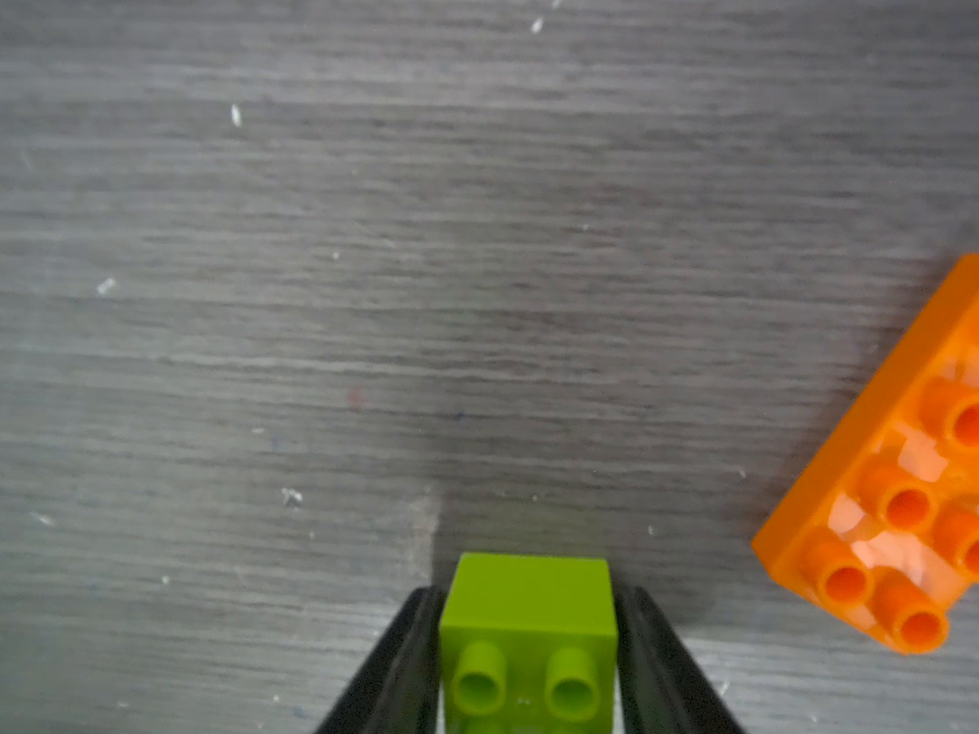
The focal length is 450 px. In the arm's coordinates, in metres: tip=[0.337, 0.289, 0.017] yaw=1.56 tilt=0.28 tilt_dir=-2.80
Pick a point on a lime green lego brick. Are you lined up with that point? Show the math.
Lime green lego brick: pixel (528, 616)
Spot straight below the gripper: (547, 608)
Error right in the image ~ -0.002 m
Error up in the image ~ 0.009 m
Image right, in the arm's axes = (cos(yaw), sin(yaw)) = (cos(1.56), sin(1.56)) = (0.011, 1.000)
Image up, in the arm's axes = (-sin(yaw), cos(yaw)) = (-1.000, 0.011)
Move = error right * image right + error up * image up = -0.002 * (0.011, 1.000) + 0.009 * (-1.000, 0.011) = (-0.009, -0.002) m
Goal = tip + move = (0.337, 0.289) + (-0.009, -0.002) = (0.328, 0.287) m
Length of the move = sqrt((-0.009)**2 + (-0.002)**2) = 0.009 m
Lined up (within 0.02 m)? 0.009 < 0.02, so yes
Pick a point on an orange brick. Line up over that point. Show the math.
Orange brick: pixel (963, 455)
Spot straight below the gripper: (547, 608)
Error right in the image ~ 0.071 m
Error up in the image ~ 0.038 m
Image right, in the arm's axes = (cos(yaw), sin(yaw)) = (cos(1.56), sin(1.56)) = (0.011, 1.000)
Image up, in the arm's axes = (-sin(yaw), cos(yaw)) = (-1.000, 0.011)
Move = error right * image right + error up * image up = 0.071 * (0.011, 1.000) + 0.038 * (-1.000, 0.011) = (-0.037, 0.071) m
Goal = tip + move = (0.337, 0.289) + (-0.037, 0.071) = (0.300, 0.360) m
Length of the move = sqrt((-0.037)**2 + 0.071**2) = 0.080 m
Lined up already (within 0.02 m)? 0.080 >= 0.02, so no
